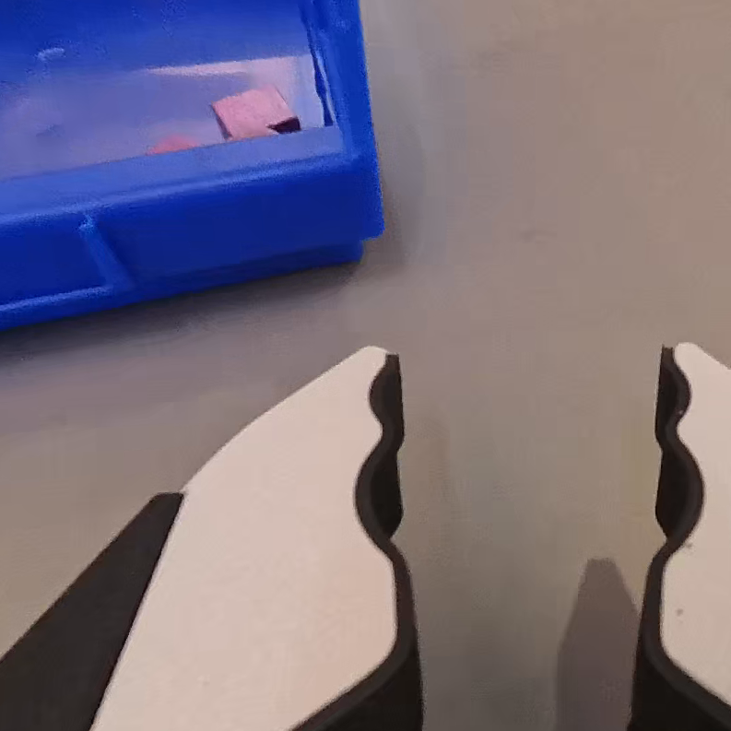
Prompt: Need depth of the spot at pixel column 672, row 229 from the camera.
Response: Approximately 21.7 cm.

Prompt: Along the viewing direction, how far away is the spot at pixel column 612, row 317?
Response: Approximately 20.1 cm.

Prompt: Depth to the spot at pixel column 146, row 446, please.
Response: Approximately 20.4 cm.

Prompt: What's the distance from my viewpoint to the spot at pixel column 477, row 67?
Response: Approximately 28.0 cm.

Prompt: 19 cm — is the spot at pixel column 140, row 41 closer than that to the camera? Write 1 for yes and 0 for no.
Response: 0

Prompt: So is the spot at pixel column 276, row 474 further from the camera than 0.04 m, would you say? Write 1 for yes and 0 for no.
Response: 1

